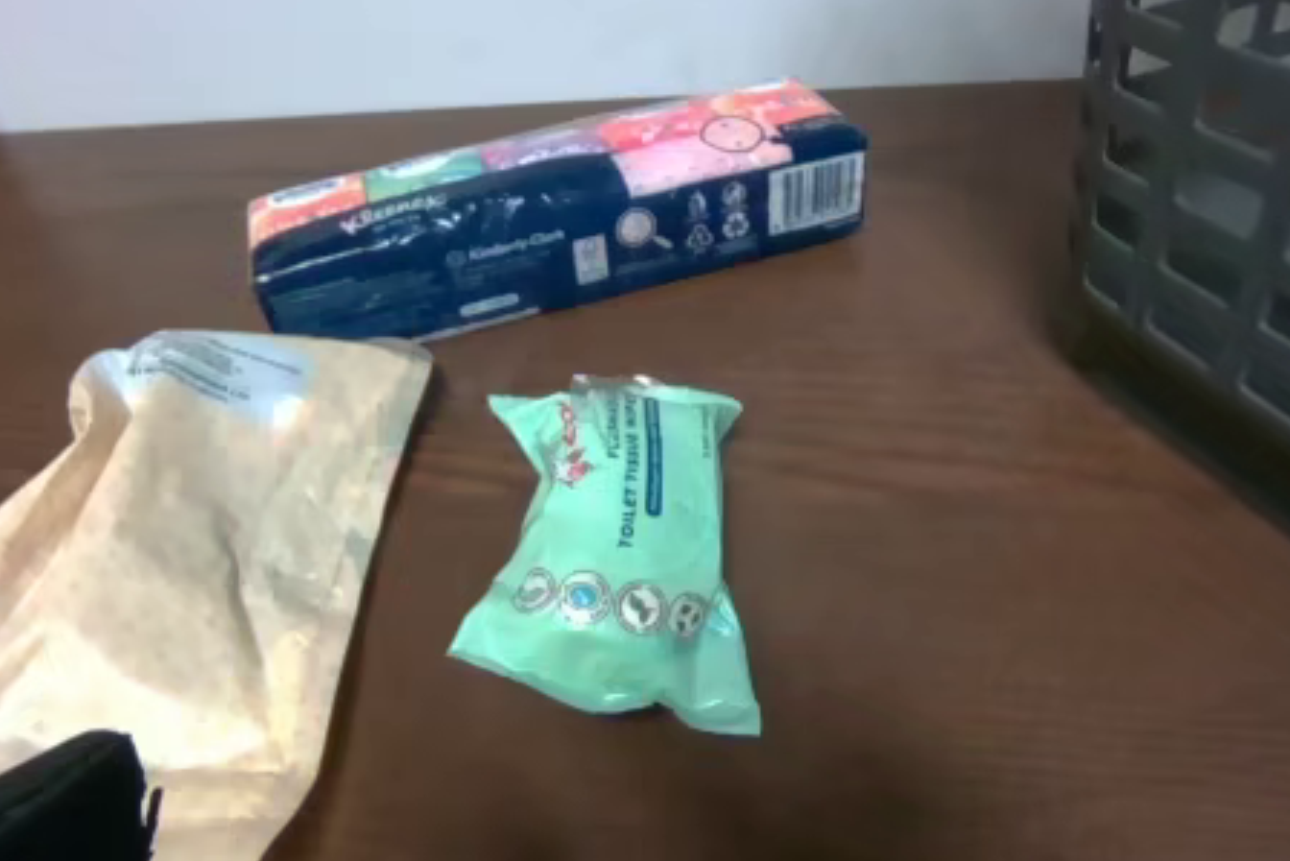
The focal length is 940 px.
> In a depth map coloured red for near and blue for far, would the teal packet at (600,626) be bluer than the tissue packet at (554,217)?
No
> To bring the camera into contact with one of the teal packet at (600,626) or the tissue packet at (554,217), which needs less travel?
The teal packet
